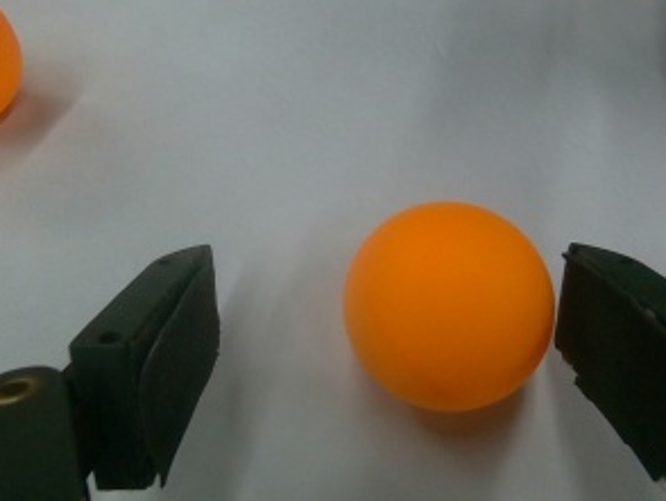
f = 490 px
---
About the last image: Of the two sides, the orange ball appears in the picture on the right.
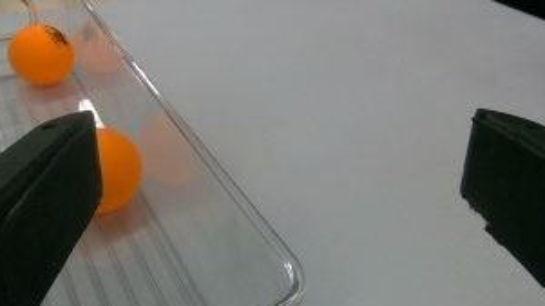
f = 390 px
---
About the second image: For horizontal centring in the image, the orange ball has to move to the right.
